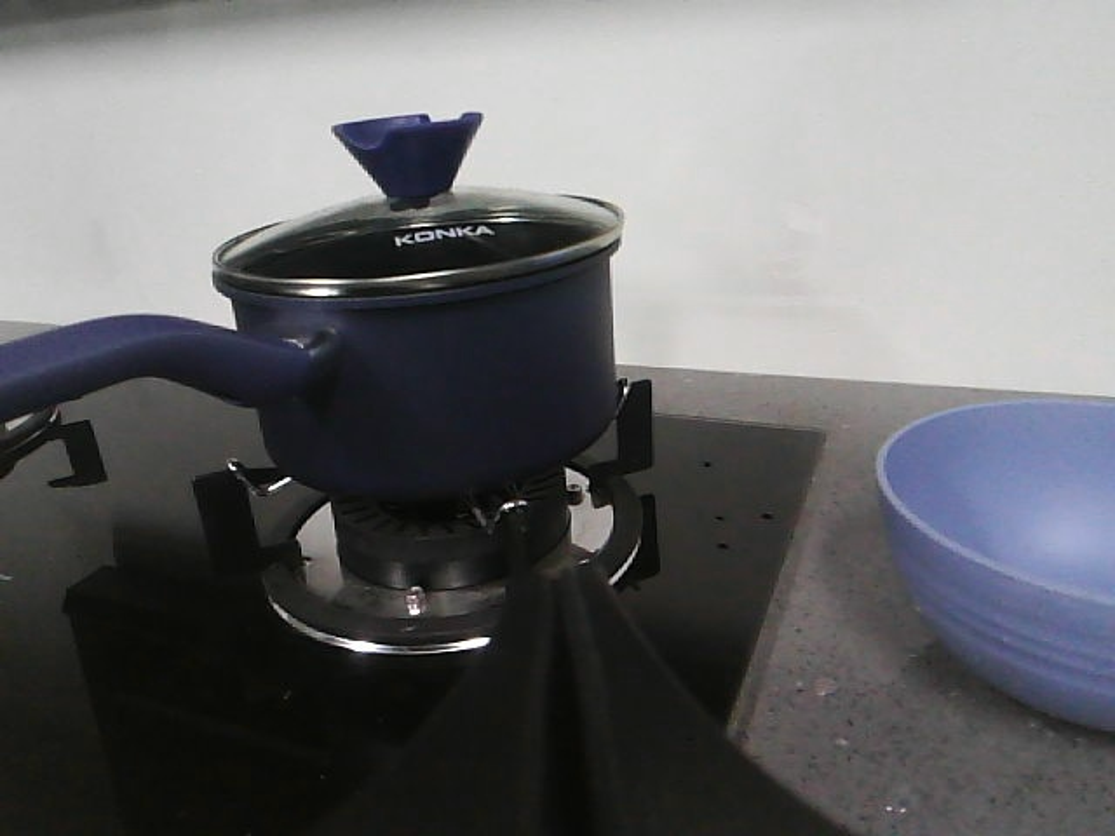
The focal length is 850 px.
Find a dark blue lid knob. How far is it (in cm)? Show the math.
Position in the image: (412, 155)
Opposite edges: (407, 115), (407, 197)
Apparent size = 197 − 115 = 82 px
True size ≈ 3.2 cm
Depth = focal length × true size / apparent size = 850 × 3.2 / 82 = 33.2 cm
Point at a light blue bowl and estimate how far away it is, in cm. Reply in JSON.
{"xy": [997, 488], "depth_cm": 35.2}
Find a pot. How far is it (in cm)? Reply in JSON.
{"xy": [415, 349], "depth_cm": 30.0}
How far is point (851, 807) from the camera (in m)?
0.261
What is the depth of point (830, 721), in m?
0.294
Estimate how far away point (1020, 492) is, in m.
0.351
